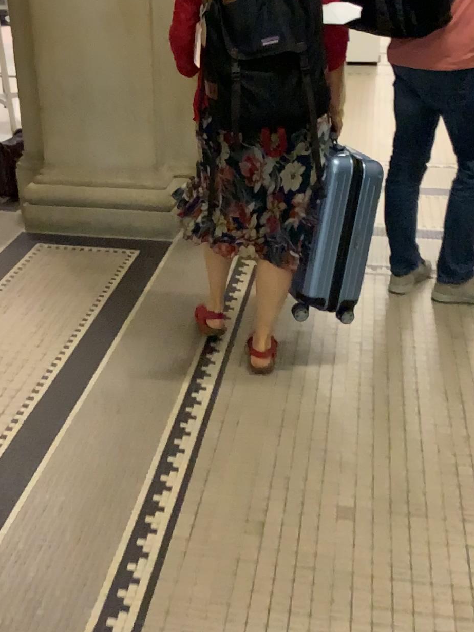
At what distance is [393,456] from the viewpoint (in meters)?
2.34

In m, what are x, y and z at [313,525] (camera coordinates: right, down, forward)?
(0.19, 0.52, 2.09)

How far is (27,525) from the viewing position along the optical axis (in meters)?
2.08

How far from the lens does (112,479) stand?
2244mm

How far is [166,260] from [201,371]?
0.94 m

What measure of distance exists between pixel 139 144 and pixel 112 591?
2231 mm

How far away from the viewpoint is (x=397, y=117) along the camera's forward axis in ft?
9.80

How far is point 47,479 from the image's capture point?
7.34 feet

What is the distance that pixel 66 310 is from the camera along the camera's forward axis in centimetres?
312

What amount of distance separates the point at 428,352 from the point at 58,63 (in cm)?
198

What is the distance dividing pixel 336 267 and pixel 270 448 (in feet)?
1.92

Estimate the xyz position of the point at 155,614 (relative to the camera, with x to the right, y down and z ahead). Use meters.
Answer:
(-0.18, 0.65, 1.84)

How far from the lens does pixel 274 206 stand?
2404 millimetres

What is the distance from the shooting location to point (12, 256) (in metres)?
3.58

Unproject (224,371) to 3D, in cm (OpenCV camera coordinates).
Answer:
(-4, 18, 274)

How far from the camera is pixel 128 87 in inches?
138
